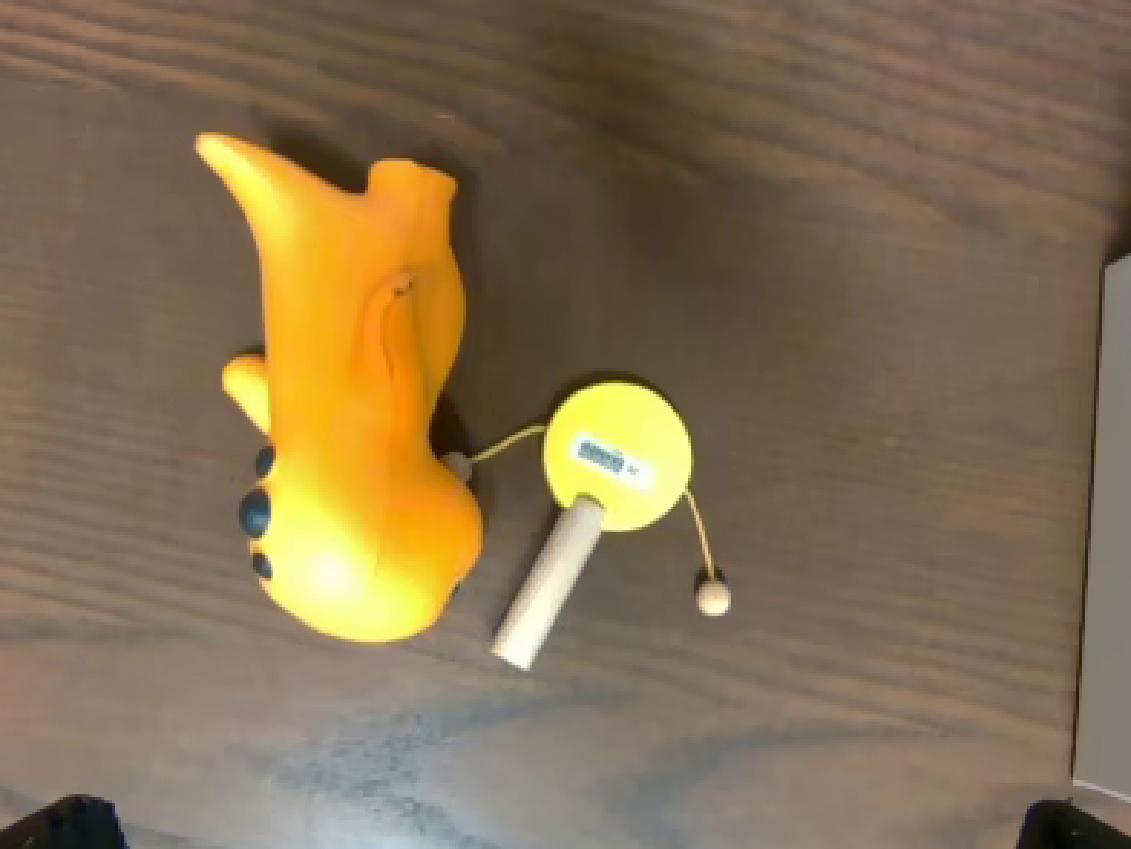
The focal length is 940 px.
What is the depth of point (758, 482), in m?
0.325
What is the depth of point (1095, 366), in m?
0.336
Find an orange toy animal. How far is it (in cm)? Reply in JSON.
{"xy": [358, 513], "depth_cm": 25.2}
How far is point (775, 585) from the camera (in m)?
0.323
